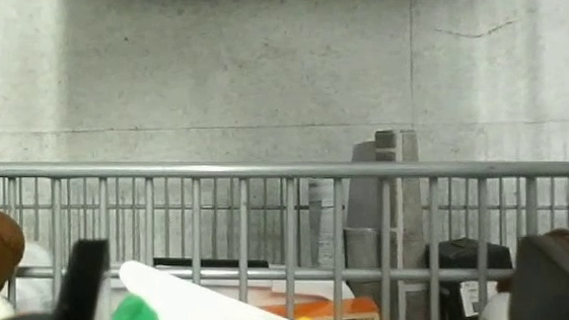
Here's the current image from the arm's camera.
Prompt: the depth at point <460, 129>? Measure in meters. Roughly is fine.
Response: approximately 1.07 m

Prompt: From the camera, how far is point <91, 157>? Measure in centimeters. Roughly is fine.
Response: approximately 101 cm

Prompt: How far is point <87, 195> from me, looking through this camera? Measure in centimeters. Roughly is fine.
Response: approximately 96 cm

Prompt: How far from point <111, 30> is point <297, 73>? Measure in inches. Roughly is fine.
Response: approximately 11 in

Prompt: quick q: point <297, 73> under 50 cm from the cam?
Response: no

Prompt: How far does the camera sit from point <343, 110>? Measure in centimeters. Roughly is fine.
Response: approximately 106 cm

